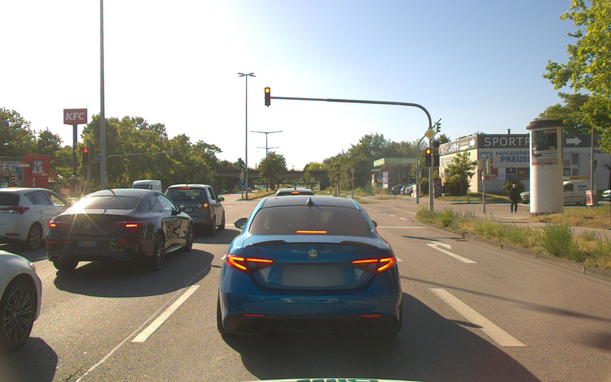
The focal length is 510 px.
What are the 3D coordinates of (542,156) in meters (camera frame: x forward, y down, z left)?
(22.54, -1.33, -10.15)

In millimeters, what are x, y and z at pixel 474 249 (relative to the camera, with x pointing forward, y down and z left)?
(13646, 1548, -4360)

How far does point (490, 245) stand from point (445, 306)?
27.8 feet

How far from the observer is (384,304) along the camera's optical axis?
453 cm

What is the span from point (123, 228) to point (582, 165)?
189 ft

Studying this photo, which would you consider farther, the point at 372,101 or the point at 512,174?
the point at 512,174

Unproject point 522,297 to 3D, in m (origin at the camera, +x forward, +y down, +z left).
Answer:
(7.51, 1.53, -3.09)

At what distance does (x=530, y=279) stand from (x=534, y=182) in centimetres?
1530

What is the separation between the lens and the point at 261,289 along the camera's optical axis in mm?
4509

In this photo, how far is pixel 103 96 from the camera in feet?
83.7

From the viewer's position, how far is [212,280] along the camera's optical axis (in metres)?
8.43

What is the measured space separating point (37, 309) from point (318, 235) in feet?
9.37

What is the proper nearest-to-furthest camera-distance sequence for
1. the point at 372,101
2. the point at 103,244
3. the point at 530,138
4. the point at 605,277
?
the point at 103,244, the point at 605,277, the point at 530,138, the point at 372,101

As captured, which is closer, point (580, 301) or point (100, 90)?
point (580, 301)

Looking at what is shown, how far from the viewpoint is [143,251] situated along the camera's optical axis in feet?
28.8

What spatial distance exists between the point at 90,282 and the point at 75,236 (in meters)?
0.74

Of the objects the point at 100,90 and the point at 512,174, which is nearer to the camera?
the point at 100,90

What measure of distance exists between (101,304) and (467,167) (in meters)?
49.8

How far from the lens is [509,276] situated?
9371mm

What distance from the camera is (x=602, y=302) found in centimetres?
719

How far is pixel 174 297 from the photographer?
7159mm

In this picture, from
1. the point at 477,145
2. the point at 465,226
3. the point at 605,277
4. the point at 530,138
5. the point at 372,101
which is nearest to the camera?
the point at 605,277

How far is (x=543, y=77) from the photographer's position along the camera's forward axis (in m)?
26.0
